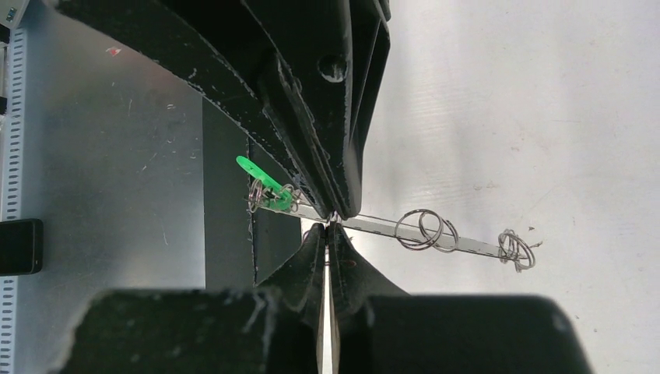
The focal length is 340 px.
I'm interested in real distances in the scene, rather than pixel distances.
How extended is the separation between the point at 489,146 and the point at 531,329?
33.6 cm

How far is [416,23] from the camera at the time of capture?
14.35 inches

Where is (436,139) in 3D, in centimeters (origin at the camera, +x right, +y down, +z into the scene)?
(10.9, -5.2, 34.6)

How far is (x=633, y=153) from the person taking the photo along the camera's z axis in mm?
297

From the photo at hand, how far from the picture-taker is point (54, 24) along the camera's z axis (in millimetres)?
524

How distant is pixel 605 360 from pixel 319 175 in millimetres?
326

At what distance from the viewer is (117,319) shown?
3.1cm

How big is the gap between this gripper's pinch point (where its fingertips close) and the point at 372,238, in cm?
21.2

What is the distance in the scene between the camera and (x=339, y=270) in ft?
0.300

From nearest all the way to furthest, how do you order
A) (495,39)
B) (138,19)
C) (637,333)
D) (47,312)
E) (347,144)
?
(138,19) < (347,144) < (637,333) < (495,39) < (47,312)

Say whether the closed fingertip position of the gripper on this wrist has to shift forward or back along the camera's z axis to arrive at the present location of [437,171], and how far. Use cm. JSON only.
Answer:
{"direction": "forward", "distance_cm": 19.3}

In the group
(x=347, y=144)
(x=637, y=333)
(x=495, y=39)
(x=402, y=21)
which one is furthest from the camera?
(x=402, y=21)

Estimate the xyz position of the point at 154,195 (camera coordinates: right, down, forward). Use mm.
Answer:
(-232, 7, 441)

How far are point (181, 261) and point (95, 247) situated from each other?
0.145 metres

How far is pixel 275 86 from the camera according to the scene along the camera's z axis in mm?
96

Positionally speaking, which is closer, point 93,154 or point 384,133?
point 384,133

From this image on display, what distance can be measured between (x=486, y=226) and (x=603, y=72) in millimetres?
178

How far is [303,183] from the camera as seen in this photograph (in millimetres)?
131

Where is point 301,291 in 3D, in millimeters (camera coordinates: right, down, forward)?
(-7, 23, 76)

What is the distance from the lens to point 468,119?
339 mm

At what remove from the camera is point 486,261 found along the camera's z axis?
12.65 inches

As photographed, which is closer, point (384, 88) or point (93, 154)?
point (384, 88)

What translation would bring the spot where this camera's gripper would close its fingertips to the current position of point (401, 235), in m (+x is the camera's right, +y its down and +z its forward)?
(0.075, 0.029, 0.196)

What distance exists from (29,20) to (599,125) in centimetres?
80.1

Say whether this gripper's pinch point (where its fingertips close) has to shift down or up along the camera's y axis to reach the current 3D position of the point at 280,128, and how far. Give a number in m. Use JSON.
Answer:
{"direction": "up", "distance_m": 0.037}

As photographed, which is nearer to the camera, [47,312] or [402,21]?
[402,21]

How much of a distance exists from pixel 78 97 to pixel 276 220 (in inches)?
14.84
